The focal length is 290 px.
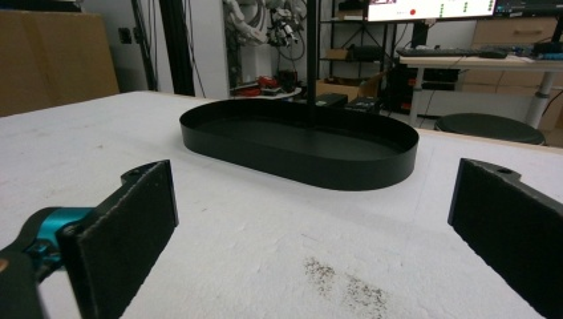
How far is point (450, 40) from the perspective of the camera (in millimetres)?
2607

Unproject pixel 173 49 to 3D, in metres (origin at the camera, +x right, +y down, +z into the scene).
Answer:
(-0.526, -0.531, 1.399)

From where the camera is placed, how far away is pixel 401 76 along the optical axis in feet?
8.570

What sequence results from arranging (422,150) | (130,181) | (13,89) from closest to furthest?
1. (130,181)
2. (422,150)
3. (13,89)

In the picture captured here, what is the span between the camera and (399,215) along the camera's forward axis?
0.220 meters

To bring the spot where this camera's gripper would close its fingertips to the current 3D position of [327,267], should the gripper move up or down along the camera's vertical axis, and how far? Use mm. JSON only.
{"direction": "down", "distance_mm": 60}

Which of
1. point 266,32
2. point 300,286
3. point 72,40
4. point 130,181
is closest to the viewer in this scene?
point 130,181

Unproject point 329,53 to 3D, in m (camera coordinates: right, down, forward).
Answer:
(0.523, -1.130, 3.099)

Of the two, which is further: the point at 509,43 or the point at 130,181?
the point at 509,43

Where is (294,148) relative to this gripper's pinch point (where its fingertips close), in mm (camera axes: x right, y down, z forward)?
(6, -19, 234)

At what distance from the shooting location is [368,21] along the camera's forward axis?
157.6 cm

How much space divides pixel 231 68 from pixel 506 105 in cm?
243.9

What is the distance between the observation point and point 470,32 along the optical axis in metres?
2.525

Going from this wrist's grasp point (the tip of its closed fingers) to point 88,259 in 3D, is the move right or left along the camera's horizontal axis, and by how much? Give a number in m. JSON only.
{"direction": "left", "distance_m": 0.046}

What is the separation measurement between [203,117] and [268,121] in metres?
0.097

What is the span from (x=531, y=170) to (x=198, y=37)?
97.09 inches

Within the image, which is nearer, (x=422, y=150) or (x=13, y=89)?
(x=422, y=150)

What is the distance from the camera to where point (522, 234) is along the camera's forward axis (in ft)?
0.225

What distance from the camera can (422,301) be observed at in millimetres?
152

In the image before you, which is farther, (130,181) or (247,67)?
(247,67)

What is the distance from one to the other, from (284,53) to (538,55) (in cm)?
267.3

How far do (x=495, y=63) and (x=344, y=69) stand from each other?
2.174 meters

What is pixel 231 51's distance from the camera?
3.077 m

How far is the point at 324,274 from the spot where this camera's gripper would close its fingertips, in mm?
86

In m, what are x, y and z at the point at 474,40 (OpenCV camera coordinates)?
(1.341, -0.821, 1.986)

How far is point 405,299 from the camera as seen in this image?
6.02 inches

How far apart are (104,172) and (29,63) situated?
1795 mm
